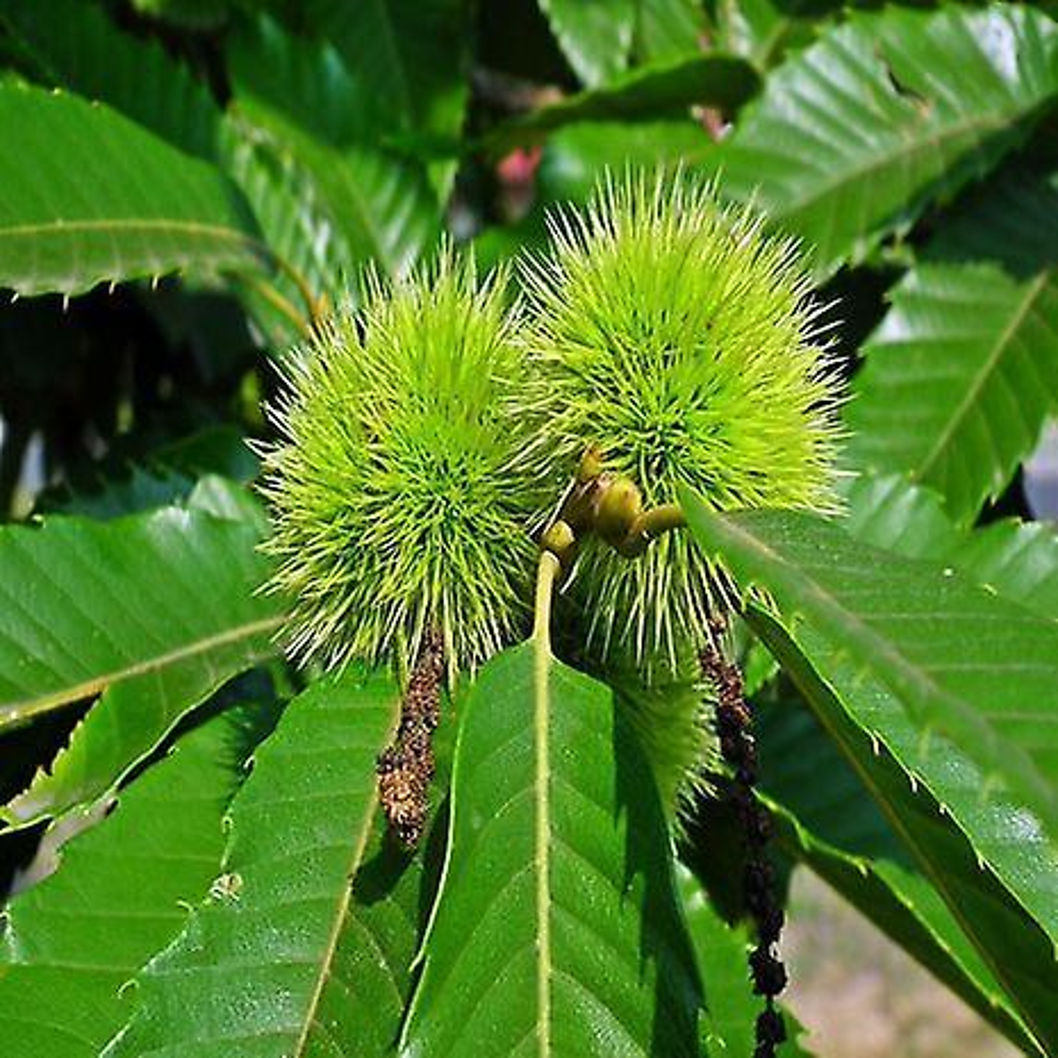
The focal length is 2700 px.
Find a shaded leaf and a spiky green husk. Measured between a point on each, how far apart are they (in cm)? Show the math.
Shaded leaf: at (292, 904), depth ≈ 43.5 cm
Spiky green husk: at (676, 383), depth ≈ 44.6 cm
Offset across the image ≈ 10.5 cm
Depth offset = 44.6 - 43.5 = 1.1 cm
Total distance = sqrt(offset across the image^2 + depth offset^2) = sqrt(10.5^2 + 1.1^2) = 10.6 cm
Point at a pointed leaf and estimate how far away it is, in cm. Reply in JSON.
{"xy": [870, 847], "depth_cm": 57.4}
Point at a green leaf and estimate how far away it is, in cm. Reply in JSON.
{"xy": [945, 829], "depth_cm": 43.5}
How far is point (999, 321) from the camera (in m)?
0.596
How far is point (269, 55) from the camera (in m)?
0.648
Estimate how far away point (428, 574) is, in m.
0.452
